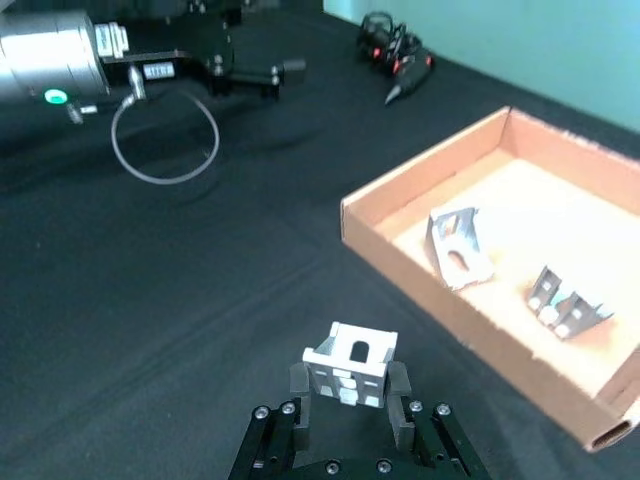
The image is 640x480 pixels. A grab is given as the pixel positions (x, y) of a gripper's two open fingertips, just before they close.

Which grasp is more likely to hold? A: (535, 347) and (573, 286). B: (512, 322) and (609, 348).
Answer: A

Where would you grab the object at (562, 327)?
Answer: [[514, 301], [607, 327]]

